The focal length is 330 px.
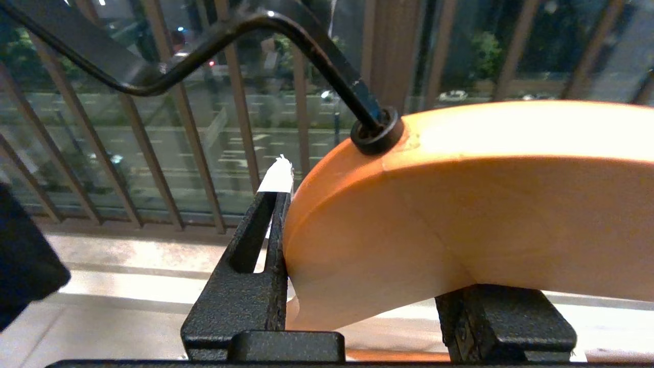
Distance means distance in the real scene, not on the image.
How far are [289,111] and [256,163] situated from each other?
0.583 ft

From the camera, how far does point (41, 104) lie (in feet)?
2.488

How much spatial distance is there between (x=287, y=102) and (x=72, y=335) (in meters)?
1.072

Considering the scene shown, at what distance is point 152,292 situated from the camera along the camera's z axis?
1.065 metres

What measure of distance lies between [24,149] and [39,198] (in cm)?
15.2

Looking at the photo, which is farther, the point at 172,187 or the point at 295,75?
the point at 172,187

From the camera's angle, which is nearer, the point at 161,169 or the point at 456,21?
the point at 456,21

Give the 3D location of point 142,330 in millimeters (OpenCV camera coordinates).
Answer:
(-622, 486, 1077)

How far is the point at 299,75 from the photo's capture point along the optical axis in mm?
667

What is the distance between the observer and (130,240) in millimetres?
1007

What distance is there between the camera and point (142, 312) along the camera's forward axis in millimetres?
1127

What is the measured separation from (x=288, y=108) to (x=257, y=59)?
11.9 centimetres

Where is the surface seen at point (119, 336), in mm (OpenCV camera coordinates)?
(-688, 499, 1064)

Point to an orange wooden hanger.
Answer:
(485,204)

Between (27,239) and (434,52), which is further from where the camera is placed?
(434,52)

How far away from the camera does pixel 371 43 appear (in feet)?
1.931

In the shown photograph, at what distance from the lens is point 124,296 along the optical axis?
42.81 inches

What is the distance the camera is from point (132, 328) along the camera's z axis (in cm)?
108.4
